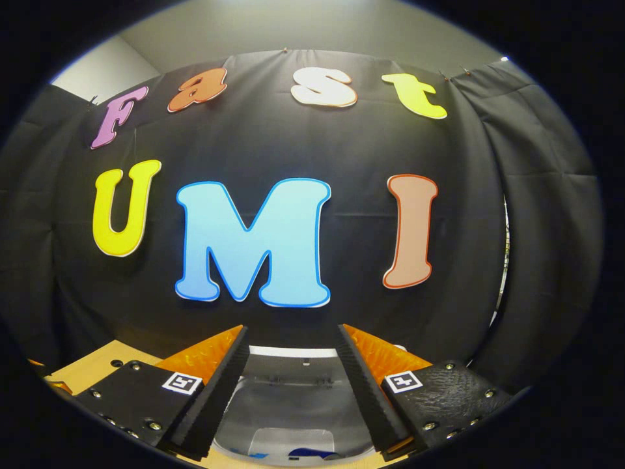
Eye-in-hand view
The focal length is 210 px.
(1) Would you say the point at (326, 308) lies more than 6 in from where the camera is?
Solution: Yep.
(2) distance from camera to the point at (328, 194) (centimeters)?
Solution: 40.0
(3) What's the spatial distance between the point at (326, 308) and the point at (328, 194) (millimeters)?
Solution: 260
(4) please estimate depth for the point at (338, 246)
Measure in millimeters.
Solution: 404
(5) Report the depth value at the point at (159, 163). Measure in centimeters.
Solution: 38.8
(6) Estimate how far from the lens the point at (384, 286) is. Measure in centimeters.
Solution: 41.6
